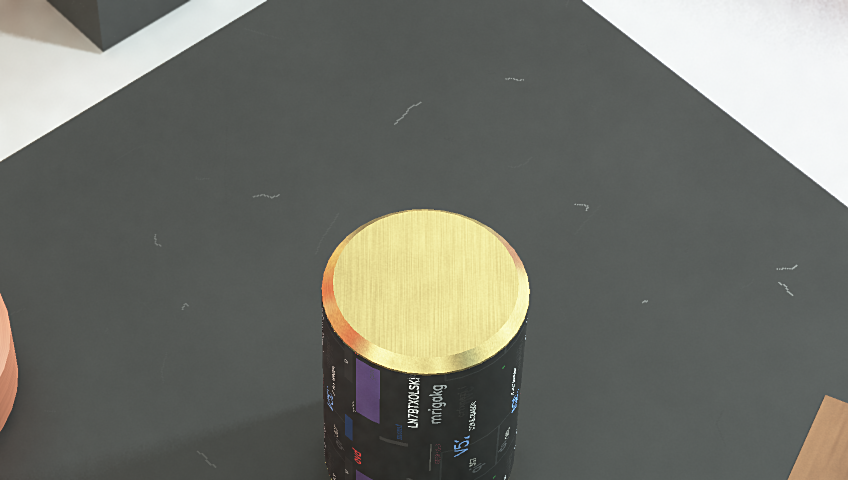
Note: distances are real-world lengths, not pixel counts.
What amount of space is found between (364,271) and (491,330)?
0.169 ft

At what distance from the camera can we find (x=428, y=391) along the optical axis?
2.724 ft

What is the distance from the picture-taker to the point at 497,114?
1040 millimetres

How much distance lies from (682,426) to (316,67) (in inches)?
9.54

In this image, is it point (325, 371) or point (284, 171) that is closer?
point (325, 371)

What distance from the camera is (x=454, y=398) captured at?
0.84 m

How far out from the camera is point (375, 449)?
2.841ft

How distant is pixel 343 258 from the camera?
2.782ft

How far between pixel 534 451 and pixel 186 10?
1382 millimetres

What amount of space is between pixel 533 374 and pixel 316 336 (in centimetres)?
8.9

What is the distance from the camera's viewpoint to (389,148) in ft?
3.37

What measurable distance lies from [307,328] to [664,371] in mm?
145

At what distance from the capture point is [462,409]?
84.3 cm

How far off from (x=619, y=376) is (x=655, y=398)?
0.68 inches

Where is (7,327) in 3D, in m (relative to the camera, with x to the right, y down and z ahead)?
(-0.162, 0.034, 0.922)

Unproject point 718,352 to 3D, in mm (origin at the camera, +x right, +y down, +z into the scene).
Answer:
(119, 46, 962)

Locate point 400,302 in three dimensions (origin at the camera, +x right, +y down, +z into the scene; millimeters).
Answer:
(-8, 22, 836)

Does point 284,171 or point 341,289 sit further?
point 284,171

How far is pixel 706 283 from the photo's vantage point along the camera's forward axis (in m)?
0.98

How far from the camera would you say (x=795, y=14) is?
7.439ft
